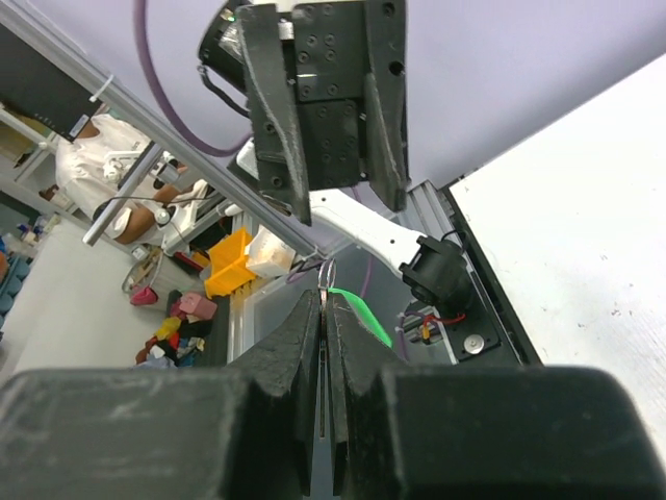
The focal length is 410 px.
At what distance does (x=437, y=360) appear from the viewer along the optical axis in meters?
0.64

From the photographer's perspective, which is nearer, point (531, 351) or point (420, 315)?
point (531, 351)

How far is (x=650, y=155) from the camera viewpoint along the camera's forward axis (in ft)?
1.96

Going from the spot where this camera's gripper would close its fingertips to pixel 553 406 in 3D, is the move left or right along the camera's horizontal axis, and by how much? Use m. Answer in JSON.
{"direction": "right", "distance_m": 0.020}

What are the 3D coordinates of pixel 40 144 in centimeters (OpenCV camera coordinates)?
(-163.3, -58.5, 227.3)

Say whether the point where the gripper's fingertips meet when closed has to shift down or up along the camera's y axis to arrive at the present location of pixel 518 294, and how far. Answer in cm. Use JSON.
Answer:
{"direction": "down", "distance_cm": 5.0}

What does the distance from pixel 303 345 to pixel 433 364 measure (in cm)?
59.3

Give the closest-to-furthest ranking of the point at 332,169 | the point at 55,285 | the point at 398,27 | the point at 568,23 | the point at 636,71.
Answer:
the point at 398,27
the point at 332,169
the point at 568,23
the point at 636,71
the point at 55,285

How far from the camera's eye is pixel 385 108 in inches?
7.72

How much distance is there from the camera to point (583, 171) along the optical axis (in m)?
0.65

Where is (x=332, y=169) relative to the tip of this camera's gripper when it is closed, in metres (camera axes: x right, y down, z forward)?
(0.004, -0.066, 0.093)

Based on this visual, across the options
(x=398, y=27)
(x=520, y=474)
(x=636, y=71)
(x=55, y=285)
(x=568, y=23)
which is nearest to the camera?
(x=520, y=474)

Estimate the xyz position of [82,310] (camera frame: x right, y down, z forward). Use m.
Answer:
(-1.385, 0.348, 2.266)

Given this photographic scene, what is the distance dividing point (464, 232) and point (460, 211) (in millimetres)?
50

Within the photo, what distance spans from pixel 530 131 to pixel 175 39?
66.5cm

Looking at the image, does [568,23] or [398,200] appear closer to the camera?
[398,200]

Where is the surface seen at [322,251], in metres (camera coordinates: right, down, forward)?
(-0.020, 0.007, 0.935)

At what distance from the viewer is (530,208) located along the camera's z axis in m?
0.68

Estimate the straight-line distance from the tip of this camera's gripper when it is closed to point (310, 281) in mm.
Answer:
771

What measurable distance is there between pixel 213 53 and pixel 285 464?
0.29 m

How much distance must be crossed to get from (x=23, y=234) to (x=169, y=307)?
95.4cm

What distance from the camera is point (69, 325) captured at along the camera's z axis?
216.3cm

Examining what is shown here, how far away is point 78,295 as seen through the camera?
2.31m

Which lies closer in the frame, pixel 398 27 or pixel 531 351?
pixel 398 27

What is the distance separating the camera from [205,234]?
1.47 metres

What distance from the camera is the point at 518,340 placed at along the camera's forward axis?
1.904ft

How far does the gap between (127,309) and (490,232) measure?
7.876ft
